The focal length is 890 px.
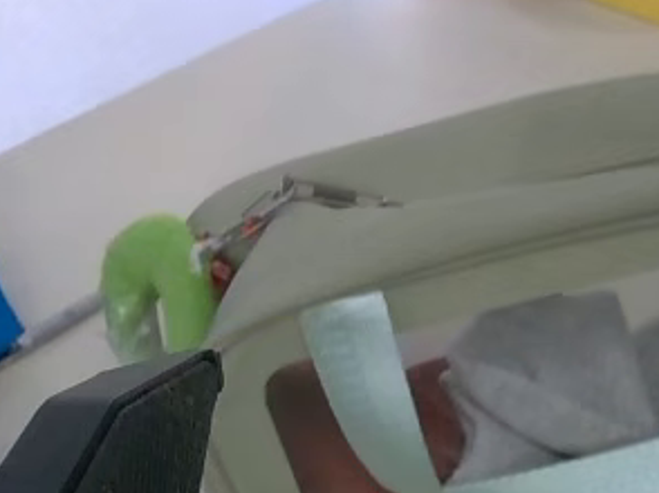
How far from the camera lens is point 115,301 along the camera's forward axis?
297 millimetres

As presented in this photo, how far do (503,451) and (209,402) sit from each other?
0.694ft

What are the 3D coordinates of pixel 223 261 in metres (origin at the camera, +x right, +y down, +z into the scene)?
(-0.031, 0.005, 0.269)

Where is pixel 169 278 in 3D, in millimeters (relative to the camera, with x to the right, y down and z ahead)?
(-47, 10, 272)

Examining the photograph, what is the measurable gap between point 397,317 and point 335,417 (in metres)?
0.036

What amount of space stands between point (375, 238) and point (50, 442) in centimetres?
17.8

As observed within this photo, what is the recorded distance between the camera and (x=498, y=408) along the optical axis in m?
0.304

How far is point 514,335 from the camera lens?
1.029ft

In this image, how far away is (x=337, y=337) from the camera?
24.5 centimetres

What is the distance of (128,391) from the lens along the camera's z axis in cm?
8.3

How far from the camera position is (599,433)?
0.287 metres

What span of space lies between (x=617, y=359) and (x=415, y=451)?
8.9cm

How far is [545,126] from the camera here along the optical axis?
0.947 ft

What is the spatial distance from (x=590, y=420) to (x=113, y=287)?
0.163m

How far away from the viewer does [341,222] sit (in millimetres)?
258

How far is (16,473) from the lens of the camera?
0.072m

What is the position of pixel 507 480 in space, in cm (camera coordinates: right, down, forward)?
(5.7, 7.5, 27.4)
